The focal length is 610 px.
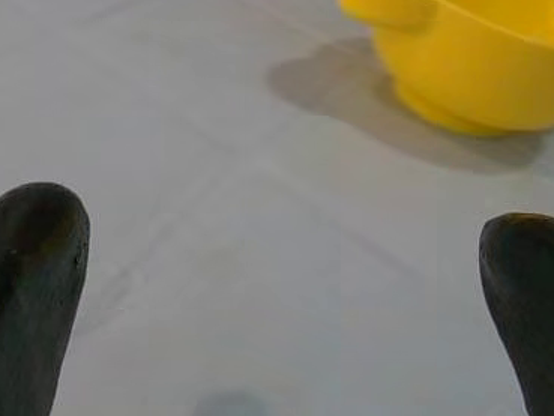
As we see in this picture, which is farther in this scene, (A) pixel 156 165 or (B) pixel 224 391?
(A) pixel 156 165

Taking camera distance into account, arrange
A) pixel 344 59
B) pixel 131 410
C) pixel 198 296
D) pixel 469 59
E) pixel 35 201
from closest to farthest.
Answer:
pixel 35 201 → pixel 131 410 → pixel 198 296 → pixel 469 59 → pixel 344 59

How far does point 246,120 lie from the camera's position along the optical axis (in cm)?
23.4

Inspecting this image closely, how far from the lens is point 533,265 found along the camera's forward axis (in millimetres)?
89

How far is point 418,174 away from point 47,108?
13.8 centimetres

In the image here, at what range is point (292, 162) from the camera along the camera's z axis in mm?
221

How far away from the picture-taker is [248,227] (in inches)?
7.50

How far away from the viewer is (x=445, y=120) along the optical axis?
0.26 metres

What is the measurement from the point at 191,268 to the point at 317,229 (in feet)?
0.15

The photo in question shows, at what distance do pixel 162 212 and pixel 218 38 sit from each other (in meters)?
0.12

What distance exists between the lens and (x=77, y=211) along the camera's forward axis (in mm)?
91

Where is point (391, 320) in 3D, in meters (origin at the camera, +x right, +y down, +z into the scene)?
(0.032, 0.032, 0.177)

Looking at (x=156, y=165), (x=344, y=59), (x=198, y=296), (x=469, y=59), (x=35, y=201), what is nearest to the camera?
(x=35, y=201)

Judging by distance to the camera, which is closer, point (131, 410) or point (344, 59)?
point (131, 410)

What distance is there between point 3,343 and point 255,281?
11.2cm

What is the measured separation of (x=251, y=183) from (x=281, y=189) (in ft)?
0.03

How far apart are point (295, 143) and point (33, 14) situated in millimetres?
131

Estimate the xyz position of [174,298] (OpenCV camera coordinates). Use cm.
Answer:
(-2.8, 2.4, 16.4)

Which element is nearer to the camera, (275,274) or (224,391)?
(224,391)

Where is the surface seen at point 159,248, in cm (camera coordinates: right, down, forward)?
(-3.4, 1.2, 17.5)

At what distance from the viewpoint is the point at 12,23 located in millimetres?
250

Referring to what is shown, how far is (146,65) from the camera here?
0.814 feet

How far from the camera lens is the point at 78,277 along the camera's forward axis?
0.312 feet
